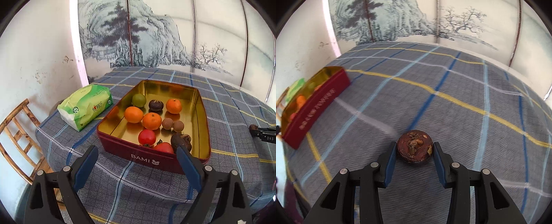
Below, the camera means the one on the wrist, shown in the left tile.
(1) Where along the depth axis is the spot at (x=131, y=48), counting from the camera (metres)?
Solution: Looks like 0.709 m.
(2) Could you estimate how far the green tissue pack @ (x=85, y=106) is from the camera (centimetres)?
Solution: Estimated at 22.2 cm.
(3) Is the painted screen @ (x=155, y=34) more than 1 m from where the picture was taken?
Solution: No.
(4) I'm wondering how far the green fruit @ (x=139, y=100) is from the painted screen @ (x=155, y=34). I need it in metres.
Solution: Close to 0.672 m.
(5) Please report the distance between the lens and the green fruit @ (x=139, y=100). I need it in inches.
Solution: Maybe 10.4 in.
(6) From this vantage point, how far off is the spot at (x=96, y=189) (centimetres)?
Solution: It's roughly 13.6 cm from the lens.
